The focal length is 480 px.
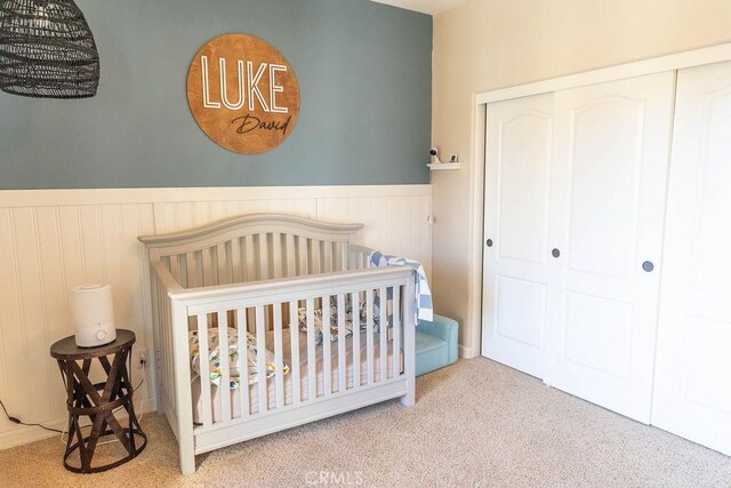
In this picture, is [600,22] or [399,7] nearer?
[600,22]

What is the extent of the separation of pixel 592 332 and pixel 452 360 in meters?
0.98

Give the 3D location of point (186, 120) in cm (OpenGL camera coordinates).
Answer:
(-101, 70, -274)

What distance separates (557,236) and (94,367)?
2.77 m

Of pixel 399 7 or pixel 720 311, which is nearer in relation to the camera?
pixel 720 311

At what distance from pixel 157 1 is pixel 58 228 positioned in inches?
51.2

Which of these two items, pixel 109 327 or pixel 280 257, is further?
pixel 280 257

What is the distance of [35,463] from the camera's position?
2.28 metres

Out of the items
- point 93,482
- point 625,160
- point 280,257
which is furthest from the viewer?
point 280,257

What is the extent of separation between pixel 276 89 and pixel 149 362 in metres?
1.79

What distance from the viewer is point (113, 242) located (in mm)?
2594

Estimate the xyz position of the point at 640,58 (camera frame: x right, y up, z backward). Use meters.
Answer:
(1.40, 0.94, -2.45)

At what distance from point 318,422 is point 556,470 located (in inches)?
47.5

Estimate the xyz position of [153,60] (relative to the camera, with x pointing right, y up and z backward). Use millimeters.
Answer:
(-1146, 995, -2609)

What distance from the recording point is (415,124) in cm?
364

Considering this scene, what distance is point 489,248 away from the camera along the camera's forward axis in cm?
346

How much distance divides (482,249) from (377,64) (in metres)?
1.52

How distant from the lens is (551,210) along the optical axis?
299cm

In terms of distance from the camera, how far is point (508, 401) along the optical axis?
2859 mm

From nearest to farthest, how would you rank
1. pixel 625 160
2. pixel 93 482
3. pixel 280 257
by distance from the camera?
pixel 93 482 < pixel 625 160 < pixel 280 257

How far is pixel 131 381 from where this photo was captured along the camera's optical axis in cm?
273

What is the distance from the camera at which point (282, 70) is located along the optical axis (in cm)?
301

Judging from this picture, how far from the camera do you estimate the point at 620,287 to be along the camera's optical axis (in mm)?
2660
